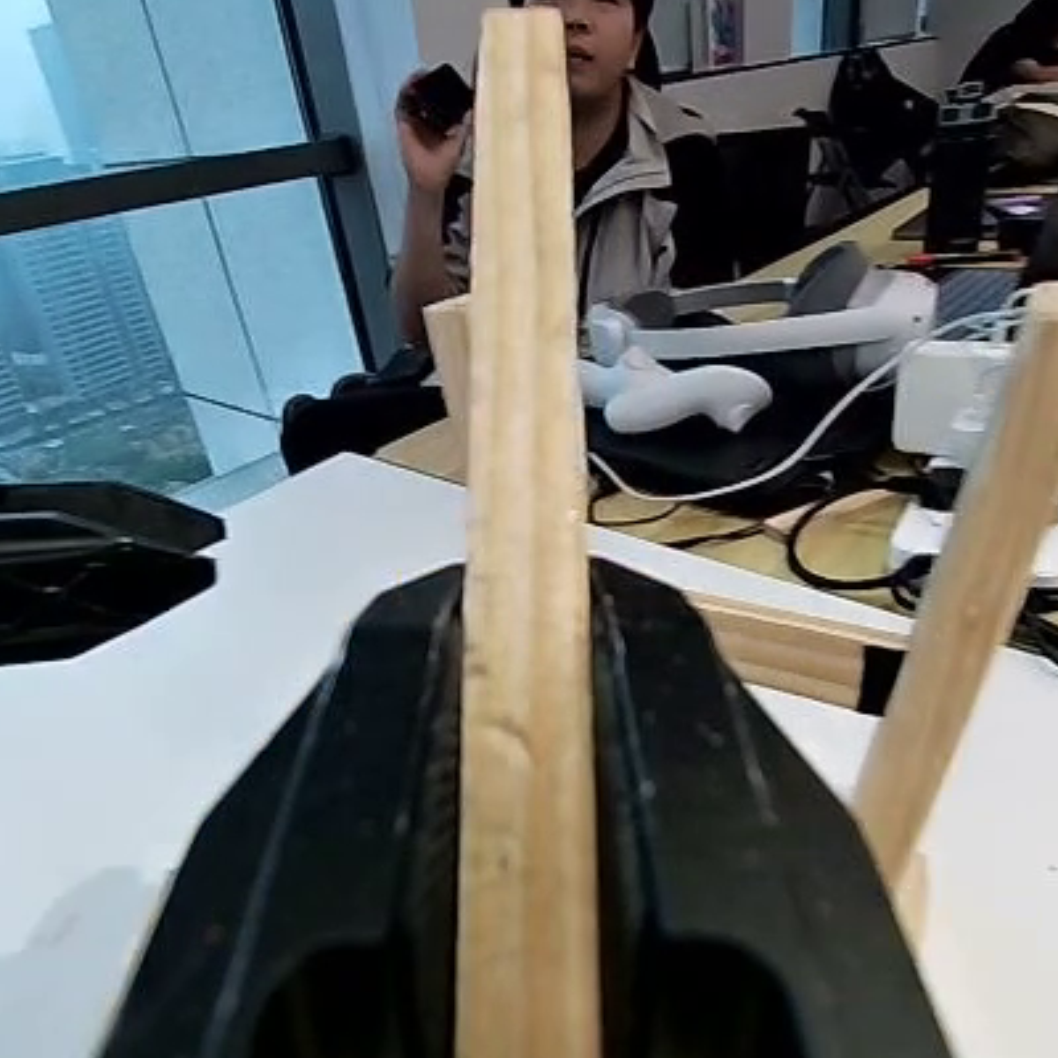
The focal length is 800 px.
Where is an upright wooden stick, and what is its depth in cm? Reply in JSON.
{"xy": [525, 326], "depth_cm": 9.1}
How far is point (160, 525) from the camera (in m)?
0.192
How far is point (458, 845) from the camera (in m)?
0.065
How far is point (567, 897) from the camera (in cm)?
6.6
